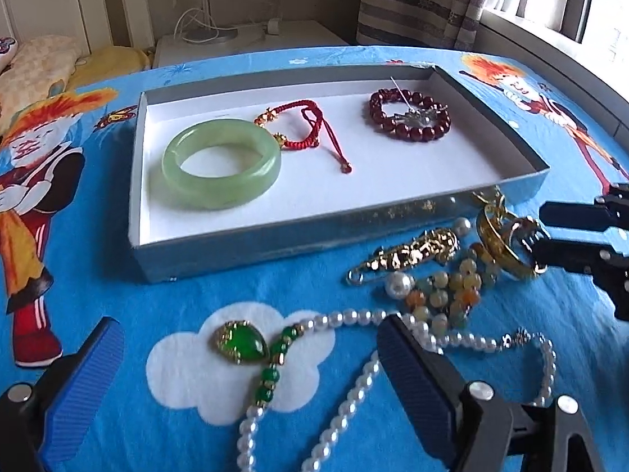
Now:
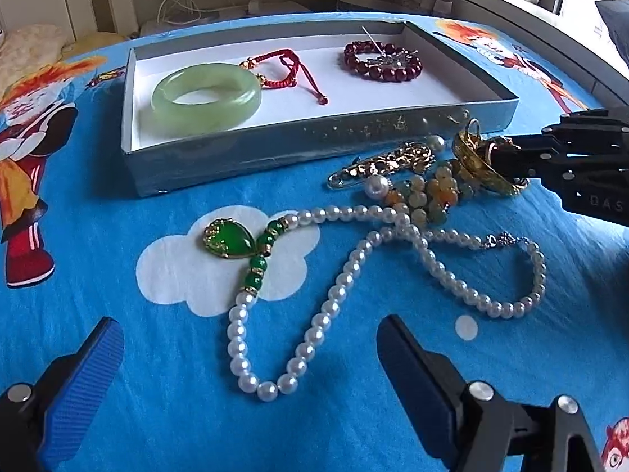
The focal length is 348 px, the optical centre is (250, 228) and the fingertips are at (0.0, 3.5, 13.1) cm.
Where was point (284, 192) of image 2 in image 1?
[301, 288]
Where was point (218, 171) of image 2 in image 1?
[232, 263]
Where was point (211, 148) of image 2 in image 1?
[224, 241]
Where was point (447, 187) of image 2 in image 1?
[470, 286]
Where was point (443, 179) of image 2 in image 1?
[468, 275]
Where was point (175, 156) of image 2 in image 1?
[187, 249]
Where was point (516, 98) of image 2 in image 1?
[547, 168]
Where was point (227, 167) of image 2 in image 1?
[242, 259]
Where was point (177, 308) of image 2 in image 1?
[188, 413]
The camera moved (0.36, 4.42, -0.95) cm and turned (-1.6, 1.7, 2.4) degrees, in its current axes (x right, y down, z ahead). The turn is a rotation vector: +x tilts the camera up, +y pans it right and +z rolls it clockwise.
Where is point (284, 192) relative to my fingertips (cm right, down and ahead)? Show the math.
Match in image 1: (301, 288)
Lens distortion: small
Corrected for the turn = (301, 288) rotated by (1.6, -1.7, -2.4) degrees = (293, 276)
Disparity in y = 276 − 192 = 84 px
Pixels from centre = 276 − 228 = 48 px
Depth = (focal length × move down − pixels from centre × move ahead) ÷ disparity = (348 × 4.42 − 48 × (-0.95)) ÷ 84 = (1538.16 − (-45.6)) ÷ 84 = 1583.76 ÷ 84 = 18.9 cm
Right of the camera = (x − centre x) × depth ÷ focal length = (284 − 250) × 18.9 ÷ 348 = 1.8 cm
Down from the camera = (y − centre y) × depth ÷ focal length = (192 − 228) × 18.9 ÷ 348 = -2.0 cm
Offset = (right, down, depth) − fingertips = (1.8, -2.0, 18.9) − (0.0, 3.5, 13.1) = (1.8, -5.5, 5.8) cm
Would closing now pinch that exact spot? no
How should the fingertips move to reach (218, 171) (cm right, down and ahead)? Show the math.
Match in image 1: (232, 263)
Lens distortion: small
Corrected for the turn = (232, 263) rotated by (1.6, -1.7, -2.4) degrees = (223, 254)
Disparity in y = 254 − 171 = 83 px
Pixels from centre = 254 − 228 = 26 px
Depth = (focal length × move down − pixels from centre × move ahead) ÷ disparity = (348 × 4.42 − 26 × (-0.95)) ÷ 83 = (1538.16 − (-24.7)) ÷ 83 = 1562.86 ÷ 83 = 18.8 cm
Right of the camera = (x − centre x) × depth ÷ focal length = (218 − 250) × 18.8 ÷ 348 = -1.7 cm
Down from the camera = (y − centre y) × depth ÷ focal length = (171 − 228) × 18.8 ÷ 348 = -3.1 cm
Offset = (right, down, depth) − fingertips = (-1.7, -3.1, 18.8) − (0.0, 3.5, 13.1) = (-1.7, -6.6, 5.7) cm
Would closing now pinch that exact spot? no
